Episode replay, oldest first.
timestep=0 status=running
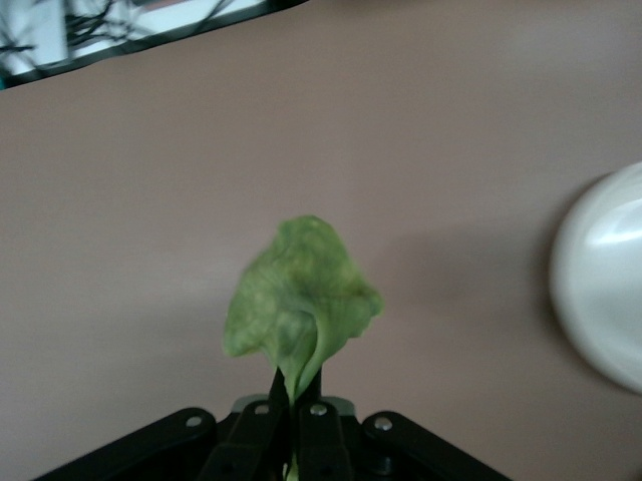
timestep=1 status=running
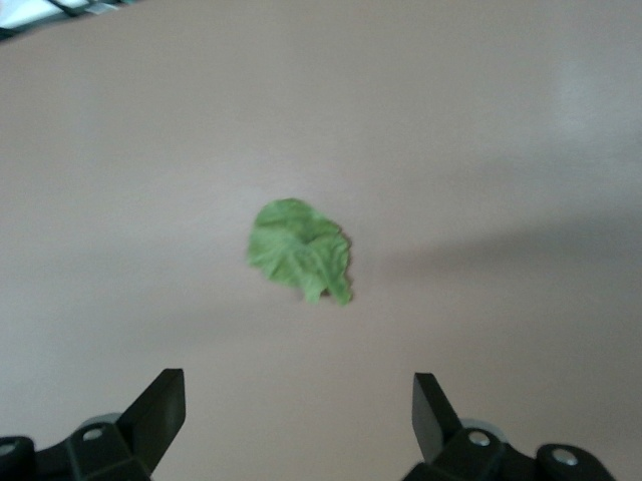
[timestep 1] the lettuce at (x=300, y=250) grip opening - 11.4 centimeters.
